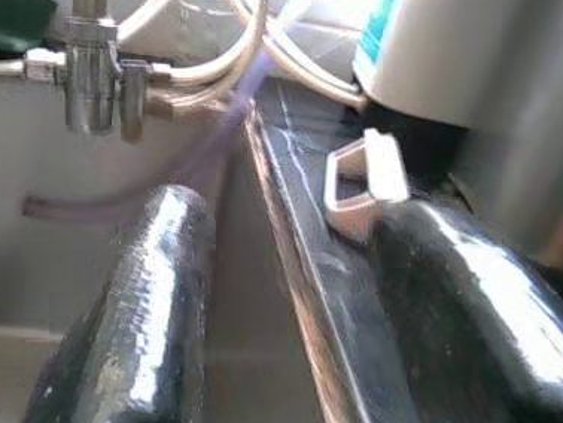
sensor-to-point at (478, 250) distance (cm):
7.4
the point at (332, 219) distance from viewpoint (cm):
26.0
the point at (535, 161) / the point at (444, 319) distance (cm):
20.7
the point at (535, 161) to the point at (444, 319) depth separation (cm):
18.5
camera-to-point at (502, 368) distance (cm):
6.2
